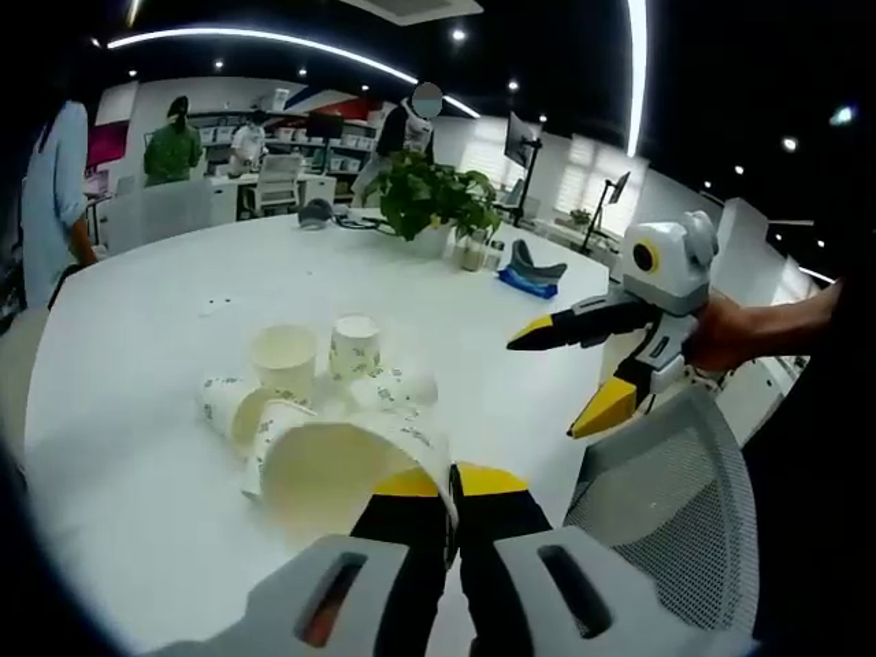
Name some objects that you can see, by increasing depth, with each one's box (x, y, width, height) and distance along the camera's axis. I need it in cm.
green potted plant: [364, 151, 137, 106], 70.9 cm
blue tissue pack: [498, 267, 60, 33], 80.8 cm
small glass jar: [461, 229, 25, 42], 83.4 cm
small glass jar: [485, 240, 20, 31], 86.5 cm
computer monitor: [504, 112, 31, 56], 188.6 cm
white office chair: [252, 153, 52, 63], 222.5 cm
computer monitor: [305, 112, 39, 28], 290.1 cm
green potted plant: [569, 208, 24, 23], 389.1 cm

